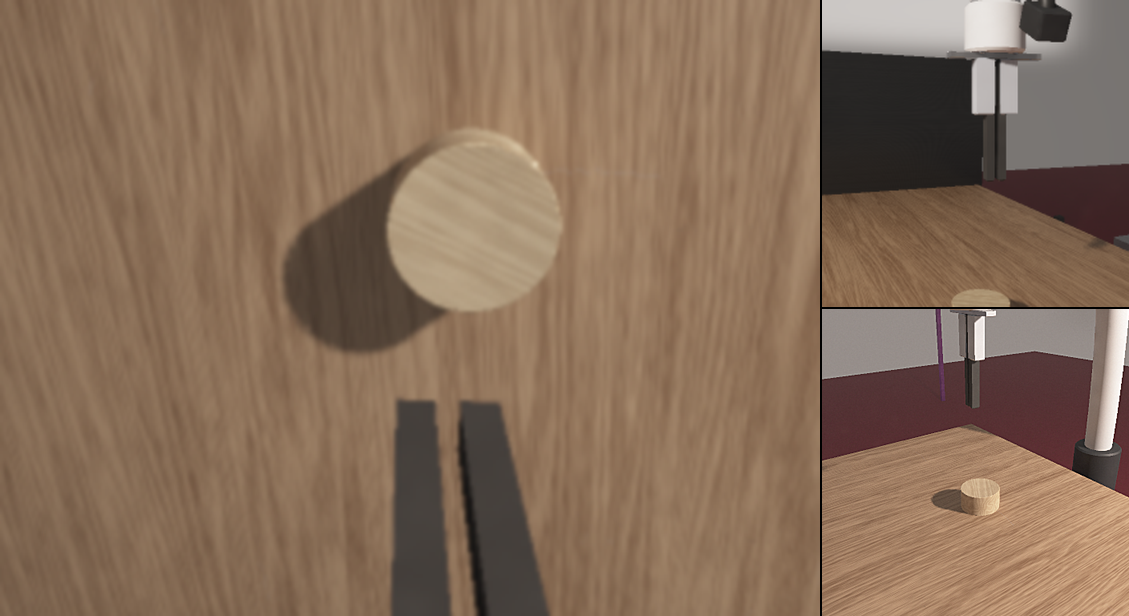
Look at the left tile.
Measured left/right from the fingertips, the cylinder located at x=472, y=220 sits 1.5cm right.
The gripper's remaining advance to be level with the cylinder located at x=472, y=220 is 12.4cm.
